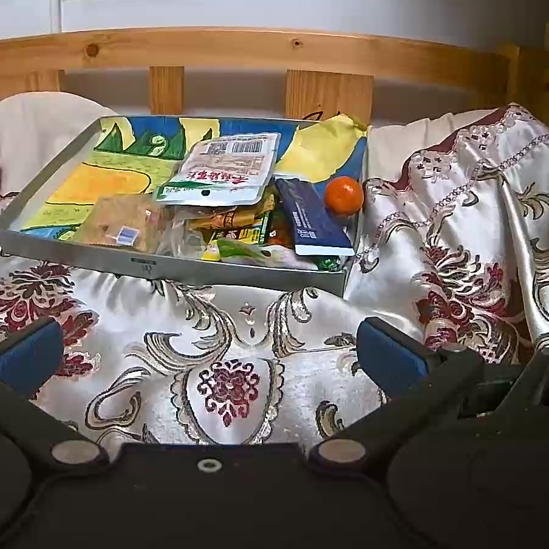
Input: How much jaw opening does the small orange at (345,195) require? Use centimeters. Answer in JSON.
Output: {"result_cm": 3.4}
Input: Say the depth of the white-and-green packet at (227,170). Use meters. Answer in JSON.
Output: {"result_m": 0.432}
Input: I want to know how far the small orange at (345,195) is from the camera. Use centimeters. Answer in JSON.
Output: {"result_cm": 36.9}
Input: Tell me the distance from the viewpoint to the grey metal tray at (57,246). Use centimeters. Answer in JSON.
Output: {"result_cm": 41.2}
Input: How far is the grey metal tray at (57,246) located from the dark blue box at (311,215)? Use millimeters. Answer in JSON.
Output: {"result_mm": 233}
